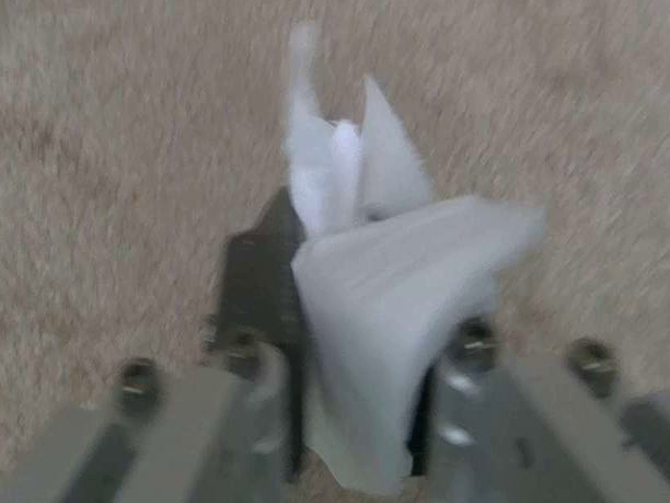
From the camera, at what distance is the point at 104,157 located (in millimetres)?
174

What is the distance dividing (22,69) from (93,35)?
2.5 centimetres

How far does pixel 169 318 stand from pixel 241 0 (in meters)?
0.087

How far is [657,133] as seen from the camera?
0.212 m

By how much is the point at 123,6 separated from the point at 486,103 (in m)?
0.133

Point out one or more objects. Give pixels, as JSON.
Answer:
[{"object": "crumpled white paper", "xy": [378, 284]}]

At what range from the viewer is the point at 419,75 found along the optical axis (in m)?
0.194

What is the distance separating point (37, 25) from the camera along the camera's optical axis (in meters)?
0.170

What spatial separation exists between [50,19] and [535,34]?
6.89 inches

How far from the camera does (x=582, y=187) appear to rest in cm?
20.7

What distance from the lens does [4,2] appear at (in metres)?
0.167

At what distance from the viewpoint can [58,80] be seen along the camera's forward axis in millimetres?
171

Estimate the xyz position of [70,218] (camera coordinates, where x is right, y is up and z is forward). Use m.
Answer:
(-0.089, 0.008, 0.171)

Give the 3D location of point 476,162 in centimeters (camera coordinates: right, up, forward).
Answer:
(5.0, 2.4, 19.6)

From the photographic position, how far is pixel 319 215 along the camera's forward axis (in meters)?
0.127
